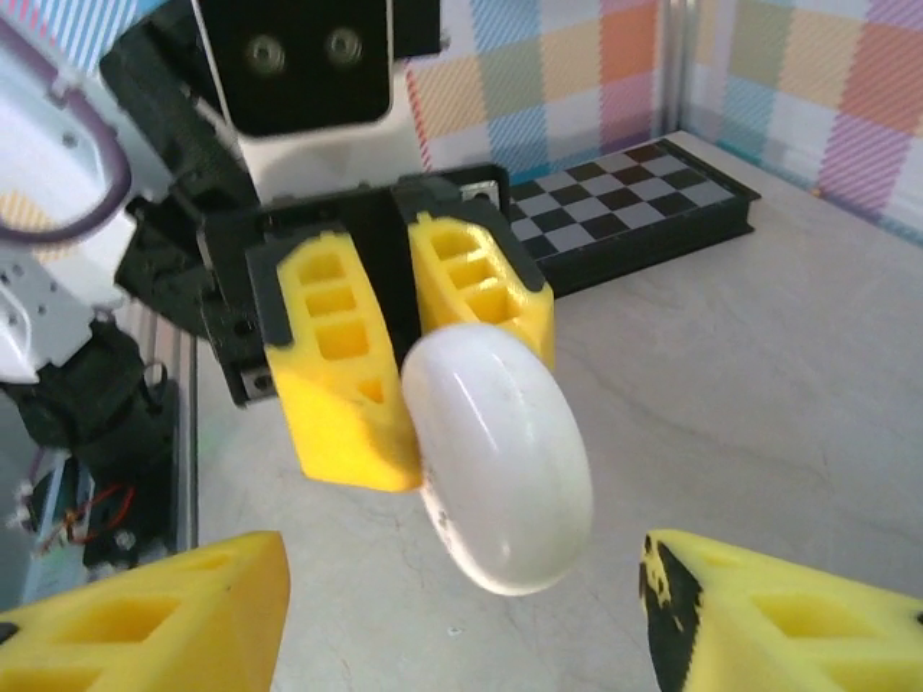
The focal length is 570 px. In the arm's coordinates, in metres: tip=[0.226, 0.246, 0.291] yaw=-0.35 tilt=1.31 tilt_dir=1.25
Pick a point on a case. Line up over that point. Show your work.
Case: at (498, 454)
Spot straight below the gripper: (463, 561)
Gap right in the image: about 0.007 m
Gap up in the image: about 0.006 m
Image right, in the arm's axes = (cos(yaw), sin(yaw)) = (cos(-0.35), sin(-0.35)) = (0.939, -0.343)
Image up, in the arm's axes = (-sin(yaw), cos(yaw)) = (0.343, 0.939)
Move = gap right * image right + gap up * image up = 0.007 * (0.939, -0.343) + 0.006 * (0.343, 0.939) = (0.009, 0.003) m
New position = tip + move = (0.226, 0.246) + (0.009, 0.003) = (0.235, 0.249) m
Length of the move = sqrt(0.009^2 + 0.003^2) = 0.009 m
Lined up already (within 0.02 m)? 0.009 < 0.02, so yes
